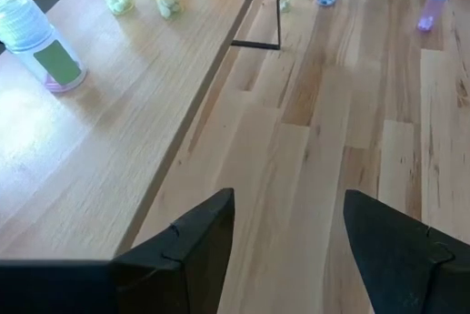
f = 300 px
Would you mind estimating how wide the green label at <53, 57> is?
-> 1.9 cm
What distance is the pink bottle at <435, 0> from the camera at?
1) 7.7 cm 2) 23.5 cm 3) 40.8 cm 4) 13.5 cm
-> 3)
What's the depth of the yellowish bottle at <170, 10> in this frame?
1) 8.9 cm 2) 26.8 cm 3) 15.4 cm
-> 2)
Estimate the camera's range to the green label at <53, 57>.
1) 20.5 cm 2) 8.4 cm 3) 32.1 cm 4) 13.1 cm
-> 1)
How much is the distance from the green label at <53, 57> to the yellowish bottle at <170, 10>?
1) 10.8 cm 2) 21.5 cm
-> 1)
